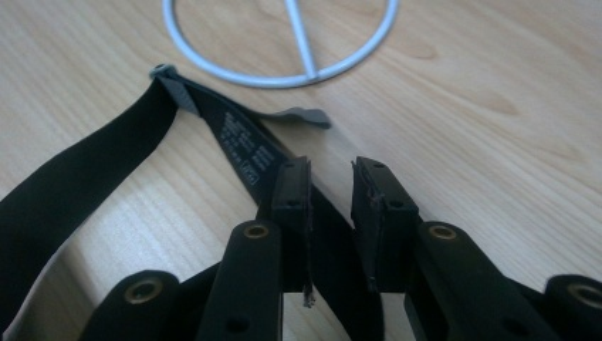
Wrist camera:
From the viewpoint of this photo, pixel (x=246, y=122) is 0.121 m away.
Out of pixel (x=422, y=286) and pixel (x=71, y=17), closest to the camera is pixel (x=422, y=286).
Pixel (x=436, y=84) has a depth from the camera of 0.164 m.
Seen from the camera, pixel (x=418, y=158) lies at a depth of 0.151 m.
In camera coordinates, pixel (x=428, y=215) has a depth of 0.143 m.
